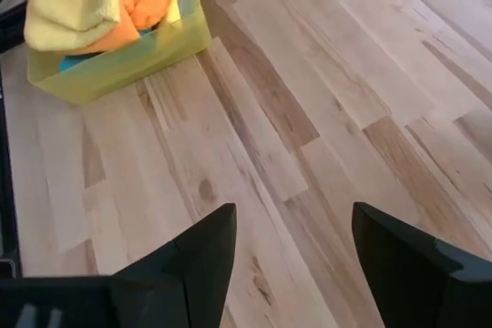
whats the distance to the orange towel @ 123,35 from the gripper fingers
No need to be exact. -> Roughly 38 cm
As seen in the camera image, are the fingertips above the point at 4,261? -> Yes
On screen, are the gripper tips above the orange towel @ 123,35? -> No
